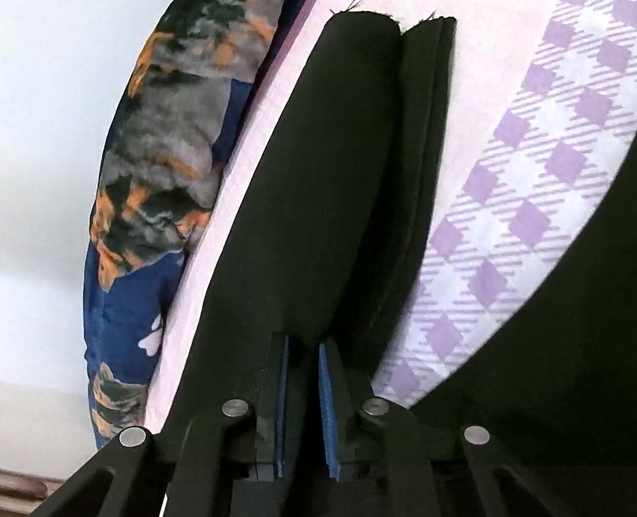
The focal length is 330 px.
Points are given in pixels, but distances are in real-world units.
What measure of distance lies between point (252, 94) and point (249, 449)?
0.343 meters

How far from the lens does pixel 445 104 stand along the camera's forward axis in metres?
0.131

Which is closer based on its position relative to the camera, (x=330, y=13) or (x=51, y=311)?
(x=330, y=13)

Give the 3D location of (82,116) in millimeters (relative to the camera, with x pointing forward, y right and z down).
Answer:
(321, -302, -185)

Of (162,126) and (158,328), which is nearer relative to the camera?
(162,126)

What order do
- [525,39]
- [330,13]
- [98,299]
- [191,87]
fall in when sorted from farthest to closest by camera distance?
[98,299], [191,87], [330,13], [525,39]

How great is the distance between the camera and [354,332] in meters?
0.131

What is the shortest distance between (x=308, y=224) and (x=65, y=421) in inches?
36.98

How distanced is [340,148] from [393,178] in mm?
27

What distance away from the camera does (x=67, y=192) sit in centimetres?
36.5

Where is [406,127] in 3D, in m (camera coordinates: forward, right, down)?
(0.141, 0.041, -0.060)

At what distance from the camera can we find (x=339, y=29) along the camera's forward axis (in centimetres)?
15.4

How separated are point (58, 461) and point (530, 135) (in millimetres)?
1341

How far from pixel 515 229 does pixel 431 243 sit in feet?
0.119

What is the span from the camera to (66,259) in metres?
0.416

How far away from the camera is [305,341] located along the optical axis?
0.390ft

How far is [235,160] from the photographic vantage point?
316 mm

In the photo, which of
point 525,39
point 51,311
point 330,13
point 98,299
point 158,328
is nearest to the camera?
point 525,39

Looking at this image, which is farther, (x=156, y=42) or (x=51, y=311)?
(x=51, y=311)

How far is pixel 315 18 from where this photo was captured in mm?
248

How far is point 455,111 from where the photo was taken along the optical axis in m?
0.127

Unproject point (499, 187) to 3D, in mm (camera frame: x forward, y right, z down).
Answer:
(108, 67, -26)

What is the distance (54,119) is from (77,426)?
79.8cm
